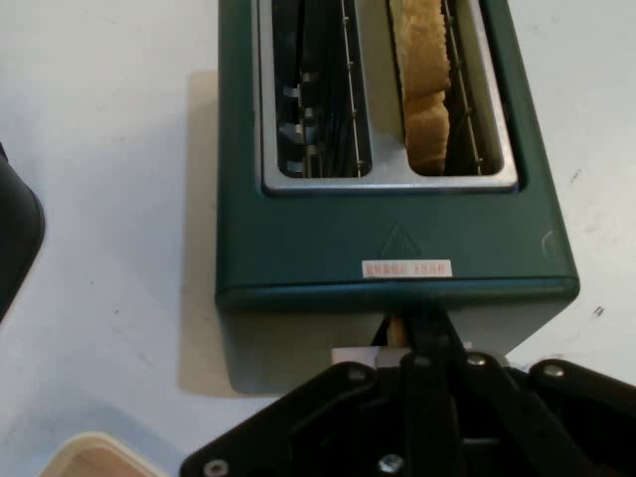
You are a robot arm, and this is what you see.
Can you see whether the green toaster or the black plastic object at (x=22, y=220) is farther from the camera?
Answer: the black plastic object
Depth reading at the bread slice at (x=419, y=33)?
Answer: 7.6 inches
